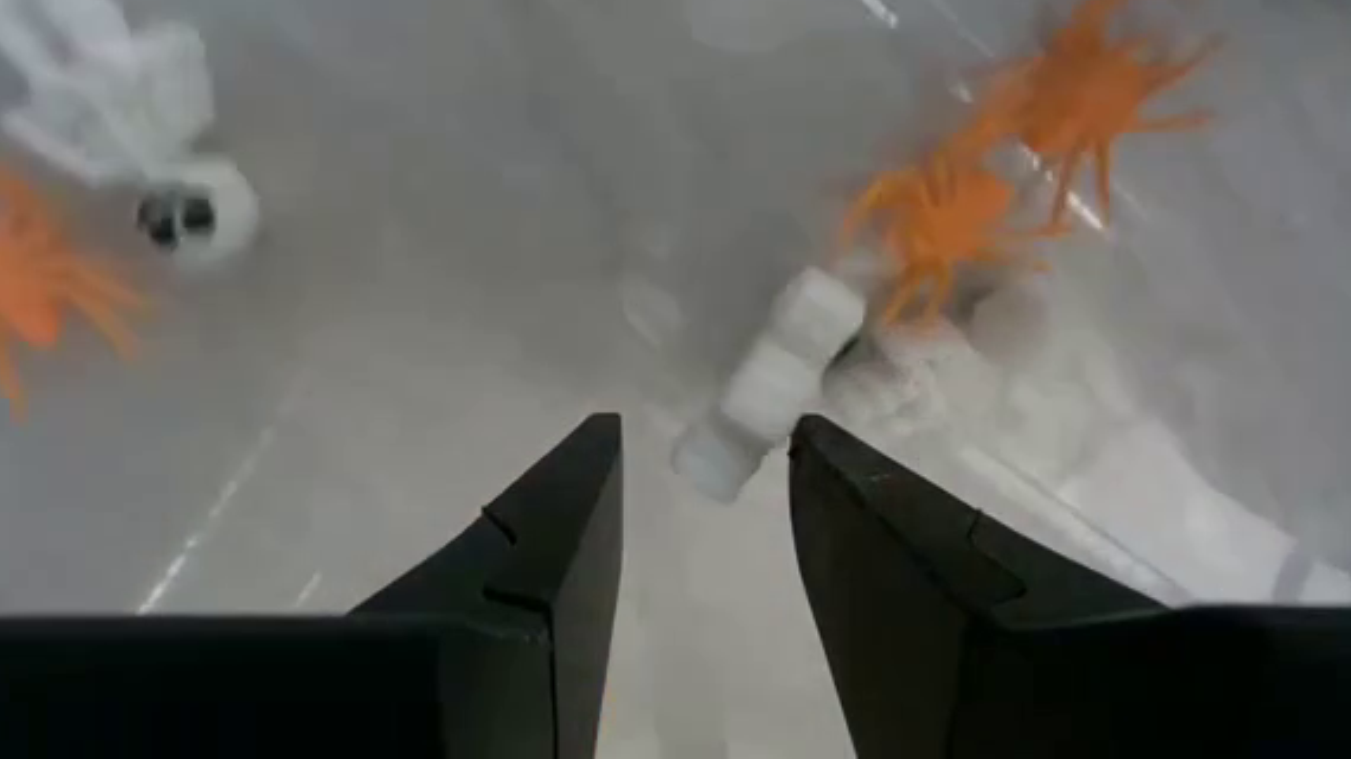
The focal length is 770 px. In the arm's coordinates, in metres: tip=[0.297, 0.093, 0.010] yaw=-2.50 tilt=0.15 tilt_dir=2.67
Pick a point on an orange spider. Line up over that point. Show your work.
Orange spider: at (937, 214)
Going straight down, the gripper lands at: (716, 430)
Error right in the picture ≈ 0.034 m
Error up in the picture ≈ 0.028 m
Picture right, in the arm's axes = (cos(yaw), sin(yaw)) = (cos(-2.50), sin(-2.50)) = (-0.801, -0.598)
Picture up, in the arm's axes = (-sin(yaw), cos(yaw)) = (0.598, -0.801)
Move = error right · picture right + error up · picture up = 0.034 · (-0.801, -0.598) + 0.028 · (0.598, -0.801) = (-0.010, -0.043) m
Target = tip + move = (0.297, 0.093) + (-0.010, -0.043) = (0.287, 0.050) m
Length of the move = √((-0.010)² + (-0.043)²) = 0.044 m
Already lined up (within 0.02 m)? 0.044 ≥ 0.02, so no
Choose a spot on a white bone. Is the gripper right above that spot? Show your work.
White bone: at (762, 387)
Going straight down, the gripper lands at: (716, 430)
Error right in the picture ≈ 0.007 m
Error up in the picture ≈ 0.006 m
Picture right, in the arm's axes = (cos(yaw), sin(yaw)) = (cos(-2.50), sin(-2.50)) = (-0.801, -0.598)
Picture up, in the arm's axes = (-sin(yaw), cos(yaw)) = (0.598, -0.801)
Move = error right · picture right + error up · picture up = 0.007 · (-0.801, -0.598) + 0.006 · (0.598, -0.801) = (-0.002, -0.009) m
Target = tip + move = (0.297, 0.093) + (-0.002, -0.009) = (0.295, 0.084) m
Length of the move = √((-0.002)² + (-0.009)²) = 0.009 m
Lined up (within 0.02 m)? 0.009 < 0.02, so yes
